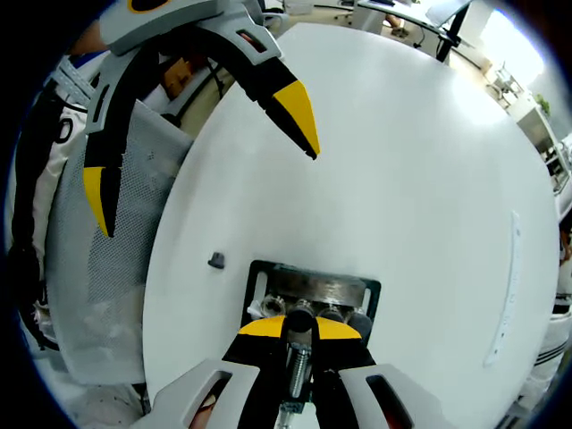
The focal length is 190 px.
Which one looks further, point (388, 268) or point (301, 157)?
point (301, 157)

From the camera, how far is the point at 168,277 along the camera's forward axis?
19.7 cm

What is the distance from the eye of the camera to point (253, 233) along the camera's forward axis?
0.653ft

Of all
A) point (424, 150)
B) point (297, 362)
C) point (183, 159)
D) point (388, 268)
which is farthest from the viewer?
point (183, 159)

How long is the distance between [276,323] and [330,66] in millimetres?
377

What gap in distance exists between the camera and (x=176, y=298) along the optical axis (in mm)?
192

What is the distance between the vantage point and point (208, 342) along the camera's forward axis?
0.592 feet

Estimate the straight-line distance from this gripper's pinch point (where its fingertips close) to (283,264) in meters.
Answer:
0.07

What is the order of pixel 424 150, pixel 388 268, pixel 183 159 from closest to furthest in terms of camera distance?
pixel 388 268
pixel 424 150
pixel 183 159

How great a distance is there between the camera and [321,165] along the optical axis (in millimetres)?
208

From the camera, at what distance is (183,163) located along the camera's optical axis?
22.3 centimetres

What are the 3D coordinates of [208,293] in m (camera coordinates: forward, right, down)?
(0.191, -0.098, 0.075)

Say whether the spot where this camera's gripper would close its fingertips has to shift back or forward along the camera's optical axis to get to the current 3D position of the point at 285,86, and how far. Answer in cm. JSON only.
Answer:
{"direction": "back", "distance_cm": 3.8}

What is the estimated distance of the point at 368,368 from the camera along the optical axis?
2.05 inches

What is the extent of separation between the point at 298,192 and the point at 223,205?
86 millimetres

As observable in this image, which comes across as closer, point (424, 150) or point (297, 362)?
point (297, 362)

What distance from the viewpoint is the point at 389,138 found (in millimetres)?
210

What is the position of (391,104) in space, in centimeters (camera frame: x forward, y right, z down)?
(22.2, 15.1, -19.2)

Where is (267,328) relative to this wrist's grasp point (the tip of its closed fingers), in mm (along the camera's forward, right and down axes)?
(-40, -18, -11)

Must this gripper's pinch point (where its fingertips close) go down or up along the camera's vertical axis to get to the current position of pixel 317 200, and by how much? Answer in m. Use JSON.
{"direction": "up", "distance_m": 0.090}

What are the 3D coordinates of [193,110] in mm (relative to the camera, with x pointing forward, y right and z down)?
(1102, -777, -898)

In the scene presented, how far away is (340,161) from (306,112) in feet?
0.39

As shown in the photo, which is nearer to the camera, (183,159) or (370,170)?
(370,170)

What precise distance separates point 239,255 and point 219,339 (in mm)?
105

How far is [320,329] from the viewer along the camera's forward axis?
0.09 m

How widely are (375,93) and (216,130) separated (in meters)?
0.25

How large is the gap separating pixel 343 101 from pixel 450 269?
10.68 inches
